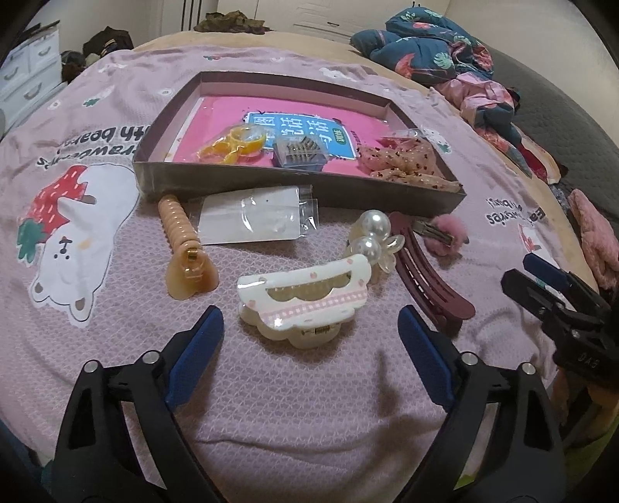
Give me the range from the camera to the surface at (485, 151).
Its depth is about 42.6 centimetres.
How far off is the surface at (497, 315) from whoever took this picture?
Roughly 16.3 centimetres from the viewpoint.
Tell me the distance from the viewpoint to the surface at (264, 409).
9.9 centimetres, roughly.
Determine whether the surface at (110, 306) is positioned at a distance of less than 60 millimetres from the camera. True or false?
false
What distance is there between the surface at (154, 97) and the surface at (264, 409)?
Roughly 38.2 centimetres in a straight line.
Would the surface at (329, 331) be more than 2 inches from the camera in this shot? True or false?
true
